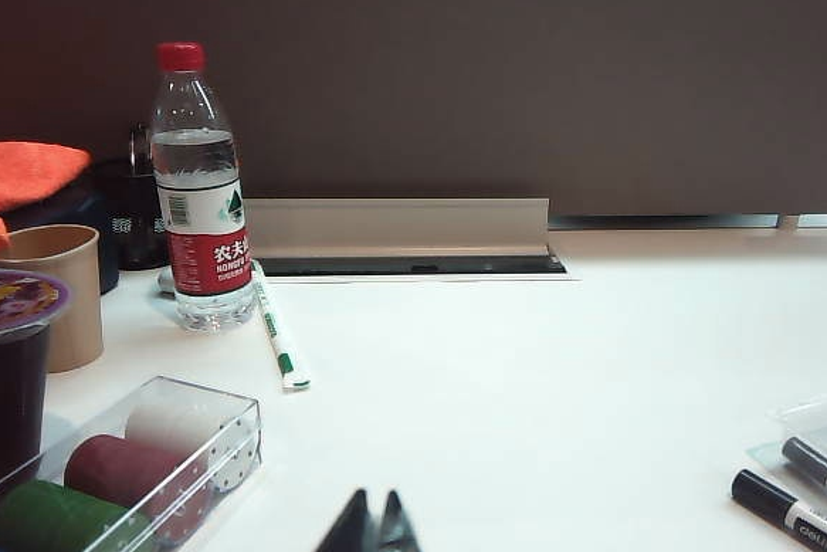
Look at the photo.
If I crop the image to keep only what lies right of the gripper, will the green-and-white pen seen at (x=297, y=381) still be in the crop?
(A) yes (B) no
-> (B) no
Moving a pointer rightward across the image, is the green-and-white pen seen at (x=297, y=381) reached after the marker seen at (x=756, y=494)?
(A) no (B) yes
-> (A) no
